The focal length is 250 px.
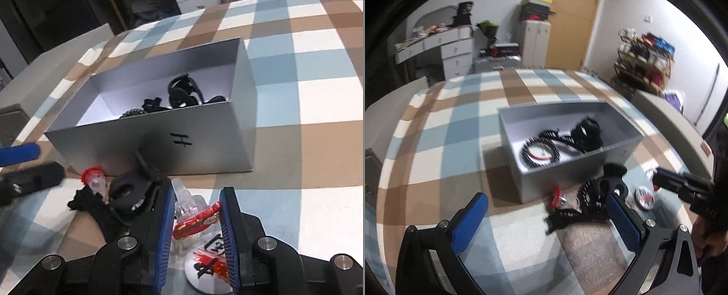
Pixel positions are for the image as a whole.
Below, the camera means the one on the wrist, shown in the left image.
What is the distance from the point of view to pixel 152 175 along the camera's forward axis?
0.170m

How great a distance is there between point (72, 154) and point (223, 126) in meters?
0.152

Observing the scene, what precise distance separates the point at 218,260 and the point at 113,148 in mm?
117

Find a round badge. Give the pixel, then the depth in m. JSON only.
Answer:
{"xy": [209, 269], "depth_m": 0.134}

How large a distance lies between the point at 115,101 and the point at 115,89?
1.7 cm

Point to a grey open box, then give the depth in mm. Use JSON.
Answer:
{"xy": [174, 141], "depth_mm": 172}

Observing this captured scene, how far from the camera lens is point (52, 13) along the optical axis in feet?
5.971

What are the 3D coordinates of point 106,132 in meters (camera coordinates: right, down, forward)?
(-0.057, -0.011, 0.187)

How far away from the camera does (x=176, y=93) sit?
0.687 ft

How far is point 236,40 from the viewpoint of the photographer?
0.198m

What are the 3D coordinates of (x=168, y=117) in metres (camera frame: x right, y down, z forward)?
(-0.008, -0.019, 0.157)

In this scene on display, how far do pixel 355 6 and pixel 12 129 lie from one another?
813mm

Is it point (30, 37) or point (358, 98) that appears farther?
point (30, 37)

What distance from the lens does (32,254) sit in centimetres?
20.1

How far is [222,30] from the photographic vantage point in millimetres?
390

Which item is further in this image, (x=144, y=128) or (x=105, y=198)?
(x=105, y=198)

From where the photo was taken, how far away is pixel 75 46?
59.3 cm

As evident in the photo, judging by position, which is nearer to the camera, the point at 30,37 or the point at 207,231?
the point at 207,231

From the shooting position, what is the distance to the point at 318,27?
290 mm
